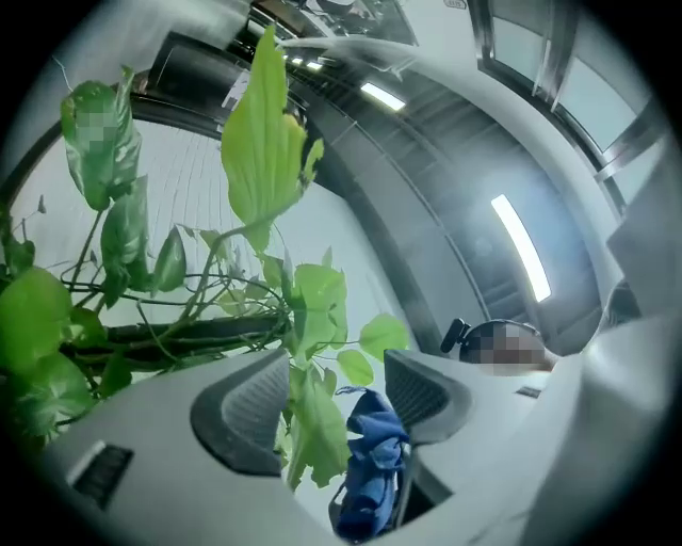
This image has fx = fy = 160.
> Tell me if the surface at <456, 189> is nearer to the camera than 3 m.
yes
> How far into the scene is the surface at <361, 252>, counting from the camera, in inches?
It's about 81.4 in away.
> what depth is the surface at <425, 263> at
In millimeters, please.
1807 mm from the camera.
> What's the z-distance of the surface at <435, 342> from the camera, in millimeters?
Roughly 2003 mm.
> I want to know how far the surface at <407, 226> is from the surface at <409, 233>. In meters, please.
Estimated: 0.089 m.
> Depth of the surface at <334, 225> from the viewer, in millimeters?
Its depth is about 1843 mm.
